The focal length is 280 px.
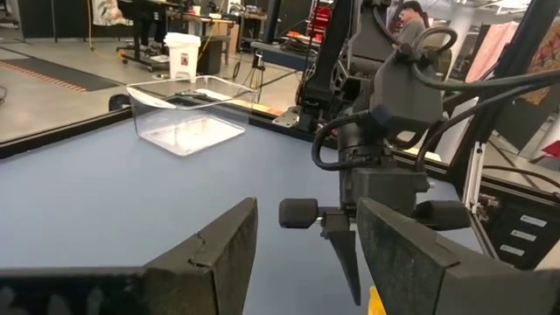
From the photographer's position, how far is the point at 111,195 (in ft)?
1.287

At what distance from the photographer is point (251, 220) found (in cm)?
9.0

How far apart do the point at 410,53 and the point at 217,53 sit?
4.633 m

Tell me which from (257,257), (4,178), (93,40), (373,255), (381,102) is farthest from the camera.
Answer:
(93,40)

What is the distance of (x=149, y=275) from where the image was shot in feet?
0.116

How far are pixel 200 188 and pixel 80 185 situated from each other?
164mm

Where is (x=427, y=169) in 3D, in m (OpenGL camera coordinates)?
(0.331, -0.021, -0.644)

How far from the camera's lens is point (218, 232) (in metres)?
0.075

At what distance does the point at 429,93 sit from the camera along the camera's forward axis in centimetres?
23.6

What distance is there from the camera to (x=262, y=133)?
0.691 metres

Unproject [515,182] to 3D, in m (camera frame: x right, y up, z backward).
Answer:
(0.542, -0.051, -0.651)

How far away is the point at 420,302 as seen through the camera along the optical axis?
0.066m

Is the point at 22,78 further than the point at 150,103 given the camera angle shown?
Yes

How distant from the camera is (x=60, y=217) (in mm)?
339

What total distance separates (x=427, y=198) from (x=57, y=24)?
233.25 inches

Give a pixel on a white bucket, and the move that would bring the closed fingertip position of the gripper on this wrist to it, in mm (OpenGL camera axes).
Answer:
[182, 53], offset (-1355, 1450, -3681)

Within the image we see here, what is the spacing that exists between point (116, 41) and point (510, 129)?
260.58 inches

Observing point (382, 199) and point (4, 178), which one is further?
point (4, 178)
